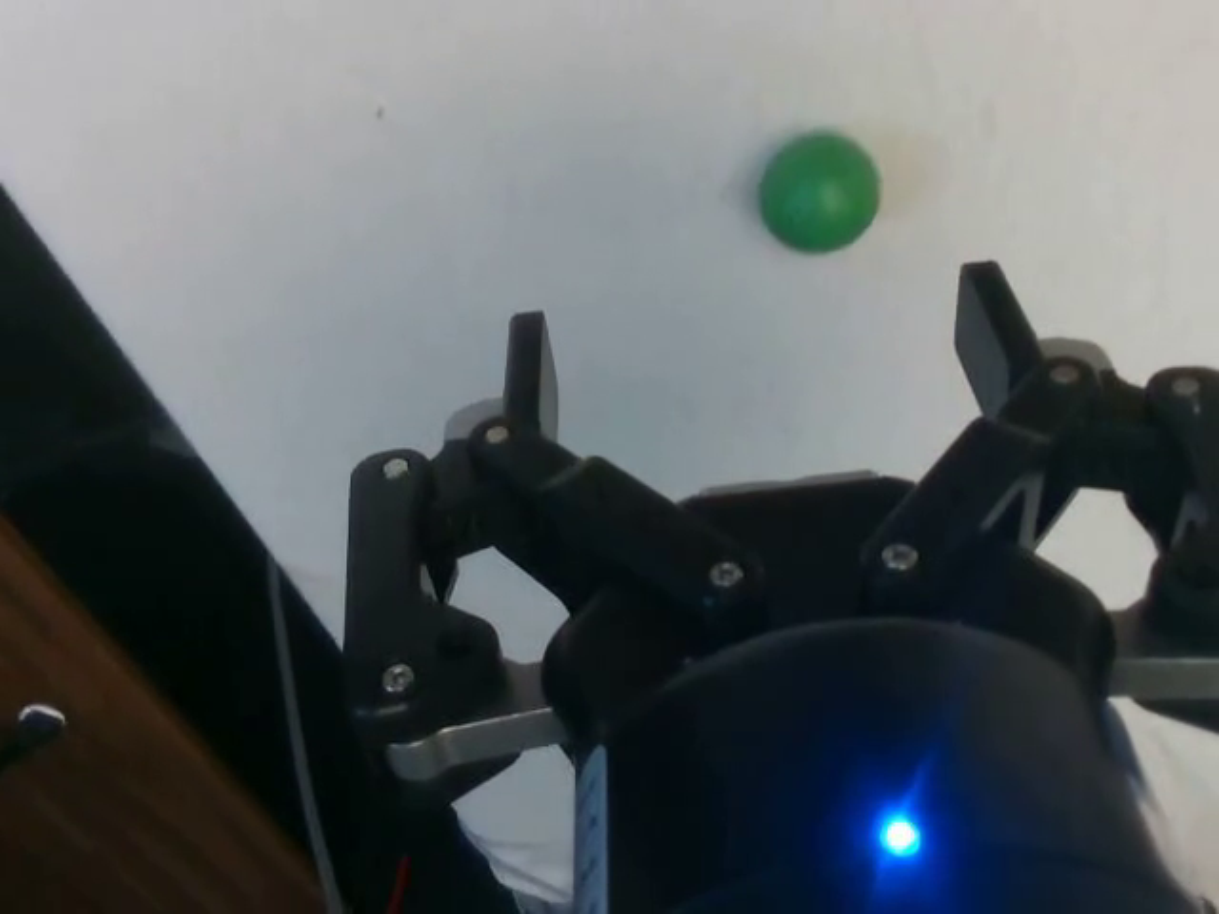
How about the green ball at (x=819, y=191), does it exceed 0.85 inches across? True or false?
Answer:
true
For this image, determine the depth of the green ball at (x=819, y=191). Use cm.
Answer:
41.1 centimeters
